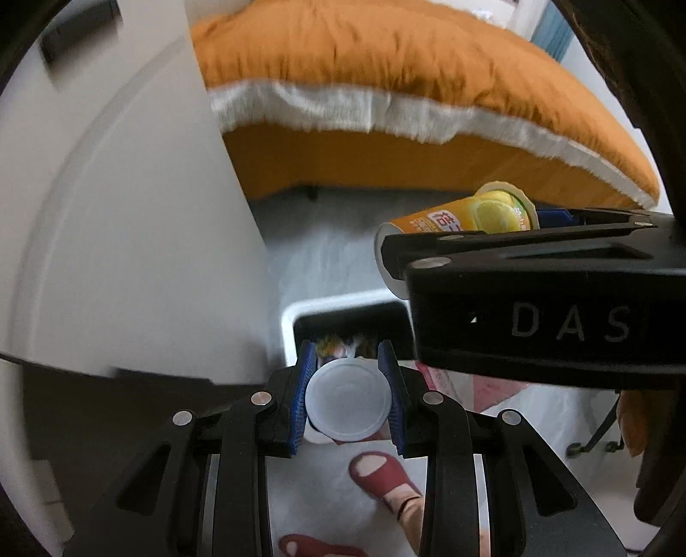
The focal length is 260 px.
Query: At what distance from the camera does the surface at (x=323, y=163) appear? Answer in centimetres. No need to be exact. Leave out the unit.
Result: 58
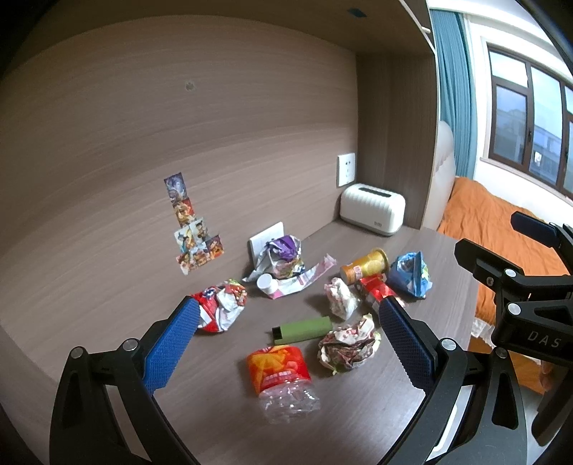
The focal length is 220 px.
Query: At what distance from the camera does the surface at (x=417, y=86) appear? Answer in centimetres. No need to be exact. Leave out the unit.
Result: 35
